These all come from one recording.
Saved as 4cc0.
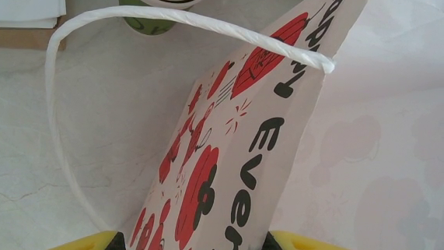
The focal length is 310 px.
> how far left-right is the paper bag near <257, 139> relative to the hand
25 mm right.
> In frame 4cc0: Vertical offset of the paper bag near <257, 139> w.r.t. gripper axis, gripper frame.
18 mm up.
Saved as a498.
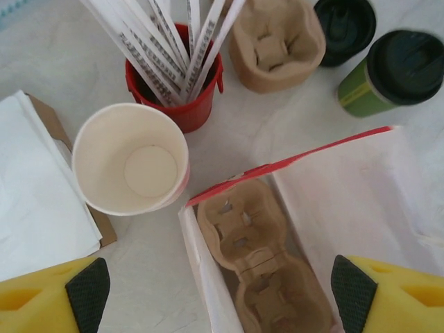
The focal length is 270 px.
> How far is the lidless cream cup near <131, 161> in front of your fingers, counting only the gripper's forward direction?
Roughly 212 mm.
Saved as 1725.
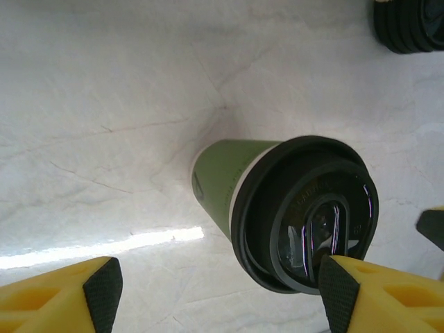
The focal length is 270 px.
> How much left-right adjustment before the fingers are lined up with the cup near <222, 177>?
2 mm right.
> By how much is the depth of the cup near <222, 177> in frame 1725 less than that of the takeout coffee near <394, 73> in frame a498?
127 mm.
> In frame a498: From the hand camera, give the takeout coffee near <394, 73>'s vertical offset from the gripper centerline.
36 mm up.
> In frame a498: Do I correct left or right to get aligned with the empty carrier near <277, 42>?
Right.
